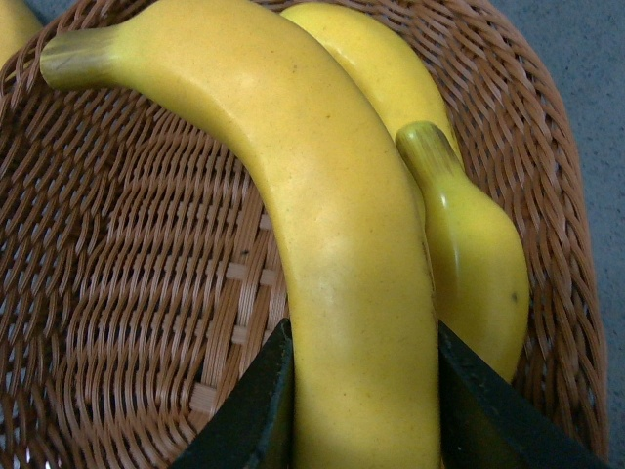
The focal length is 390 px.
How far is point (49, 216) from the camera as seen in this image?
0.186 meters

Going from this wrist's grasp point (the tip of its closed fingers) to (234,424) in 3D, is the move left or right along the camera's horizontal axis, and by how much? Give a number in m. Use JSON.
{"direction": "left", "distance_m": 0.021}

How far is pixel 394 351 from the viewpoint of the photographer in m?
0.075

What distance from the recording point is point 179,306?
7.46 inches

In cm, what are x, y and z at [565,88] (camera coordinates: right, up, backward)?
(15.9, 9.5, -24.3)

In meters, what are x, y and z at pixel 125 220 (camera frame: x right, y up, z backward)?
(-0.100, 0.010, -0.207)

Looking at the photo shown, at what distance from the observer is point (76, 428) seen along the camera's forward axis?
165 millimetres

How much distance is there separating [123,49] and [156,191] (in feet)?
0.410

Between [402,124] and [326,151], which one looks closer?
[326,151]

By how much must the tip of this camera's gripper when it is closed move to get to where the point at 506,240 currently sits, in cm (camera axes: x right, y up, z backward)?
(6.1, 2.2, -3.8)

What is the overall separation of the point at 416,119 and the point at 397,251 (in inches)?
4.82

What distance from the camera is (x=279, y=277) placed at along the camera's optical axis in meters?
0.195

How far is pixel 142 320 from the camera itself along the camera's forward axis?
0.185 metres

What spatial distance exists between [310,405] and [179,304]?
5.10 inches

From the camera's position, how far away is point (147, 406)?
0.558 ft

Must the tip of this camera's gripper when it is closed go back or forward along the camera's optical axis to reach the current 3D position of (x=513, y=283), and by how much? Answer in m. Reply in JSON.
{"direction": "forward", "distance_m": 0.035}

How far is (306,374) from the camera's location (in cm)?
7.8

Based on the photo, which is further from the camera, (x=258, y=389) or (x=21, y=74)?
(x=21, y=74)

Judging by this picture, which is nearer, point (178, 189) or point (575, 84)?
point (178, 189)

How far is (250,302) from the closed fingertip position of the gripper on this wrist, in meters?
0.097

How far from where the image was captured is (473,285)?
0.135 meters

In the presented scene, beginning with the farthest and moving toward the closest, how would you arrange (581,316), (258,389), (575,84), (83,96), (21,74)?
(575,84)
(83,96)
(21,74)
(581,316)
(258,389)

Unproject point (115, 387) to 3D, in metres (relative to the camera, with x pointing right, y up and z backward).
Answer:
(-0.088, -0.066, -0.172)

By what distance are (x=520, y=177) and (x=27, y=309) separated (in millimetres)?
224

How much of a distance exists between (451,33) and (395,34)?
0.029 m

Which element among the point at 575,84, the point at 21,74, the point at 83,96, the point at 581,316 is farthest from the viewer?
the point at 575,84

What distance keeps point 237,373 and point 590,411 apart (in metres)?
0.134
